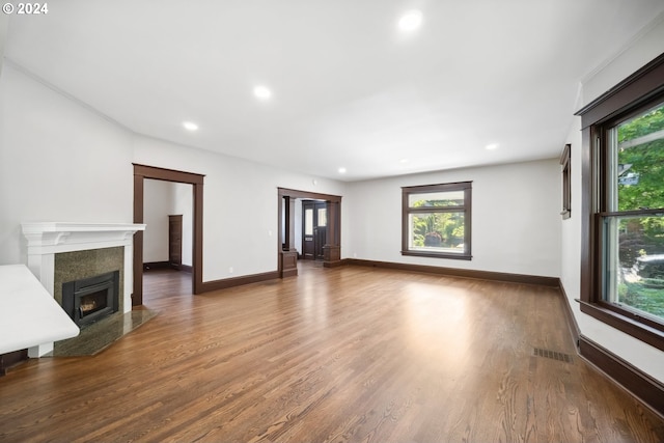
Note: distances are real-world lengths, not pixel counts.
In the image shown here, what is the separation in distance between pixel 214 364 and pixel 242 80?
8.84 feet

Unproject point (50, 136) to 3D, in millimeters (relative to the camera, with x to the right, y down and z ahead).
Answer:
(-3007, -908, 2773)

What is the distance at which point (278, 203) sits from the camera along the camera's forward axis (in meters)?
6.38

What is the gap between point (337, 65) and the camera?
2283 millimetres

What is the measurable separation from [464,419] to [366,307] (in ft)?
7.90

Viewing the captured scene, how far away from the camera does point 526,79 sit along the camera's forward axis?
2.51m

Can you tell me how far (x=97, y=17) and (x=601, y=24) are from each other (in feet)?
11.5

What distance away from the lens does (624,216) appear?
2.20 meters

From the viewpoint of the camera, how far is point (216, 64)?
2287 millimetres

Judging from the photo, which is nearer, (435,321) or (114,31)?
(114,31)

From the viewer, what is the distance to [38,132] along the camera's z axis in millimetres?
2664

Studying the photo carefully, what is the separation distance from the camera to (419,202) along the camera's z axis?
7.28 m

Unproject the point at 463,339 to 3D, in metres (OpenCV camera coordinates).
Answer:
(1.49, 1.34, 2.94)

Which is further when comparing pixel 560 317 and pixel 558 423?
pixel 560 317

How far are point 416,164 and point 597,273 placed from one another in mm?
4001

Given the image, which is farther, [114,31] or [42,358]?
[42,358]

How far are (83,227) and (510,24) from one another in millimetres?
4370

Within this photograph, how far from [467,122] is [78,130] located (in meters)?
4.90

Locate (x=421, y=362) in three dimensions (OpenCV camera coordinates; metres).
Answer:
(0.84, 1.32, 2.44)

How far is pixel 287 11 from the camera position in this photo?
1707mm

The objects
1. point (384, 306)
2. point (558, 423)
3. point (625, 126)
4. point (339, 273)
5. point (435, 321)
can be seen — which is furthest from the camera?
point (339, 273)

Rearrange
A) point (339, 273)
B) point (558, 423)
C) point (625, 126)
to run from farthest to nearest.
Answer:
point (339, 273) > point (625, 126) > point (558, 423)

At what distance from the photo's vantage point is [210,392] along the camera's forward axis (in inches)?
77.7
